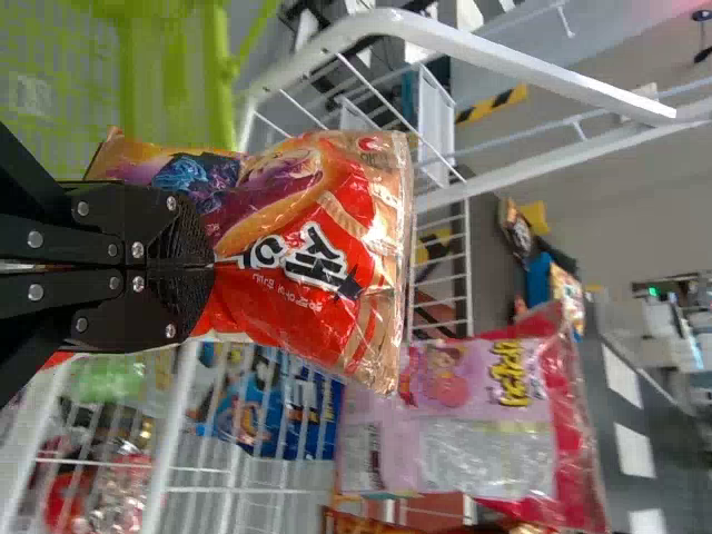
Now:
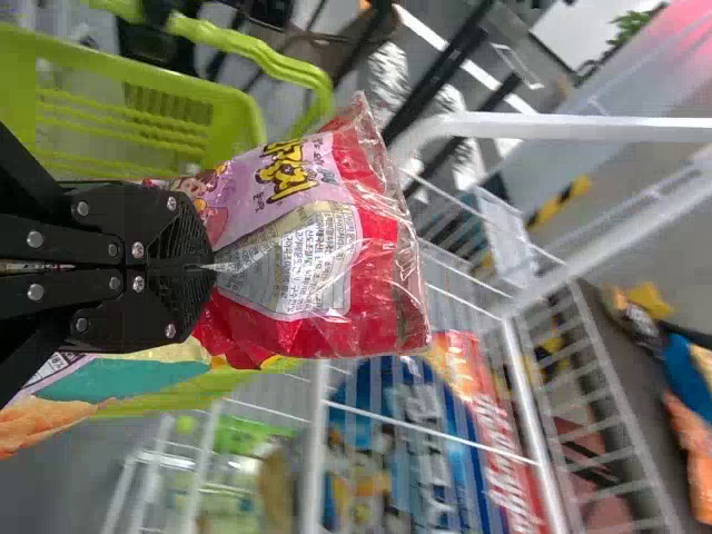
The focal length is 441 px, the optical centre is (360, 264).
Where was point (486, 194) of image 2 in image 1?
[429, 75]
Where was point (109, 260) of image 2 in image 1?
on the gripper
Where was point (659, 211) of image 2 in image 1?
[554, 158]
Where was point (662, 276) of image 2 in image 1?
[553, 200]
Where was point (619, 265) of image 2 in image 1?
[523, 181]
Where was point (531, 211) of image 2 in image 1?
[465, 106]
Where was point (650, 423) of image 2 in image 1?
[497, 319]
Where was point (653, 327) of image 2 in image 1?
[529, 242]
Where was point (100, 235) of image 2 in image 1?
on the gripper
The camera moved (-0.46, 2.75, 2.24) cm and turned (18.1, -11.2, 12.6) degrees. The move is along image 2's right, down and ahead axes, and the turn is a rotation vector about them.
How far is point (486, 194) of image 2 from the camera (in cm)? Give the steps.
In image 1: (429, 75)
Lens distortion: small
Corrected for the turn = (429, 75) rotated by (-18.1, 11.2, -12.6) degrees = (484, 201)
Parallax in y = 201 - 194 = 7 px, too small to triangulate
Estimated depth: about 194.8 cm
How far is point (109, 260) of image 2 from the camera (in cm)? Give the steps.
In image 1: it moves with the camera, so can't triangulate
Estimated depth: about 12.2 cm
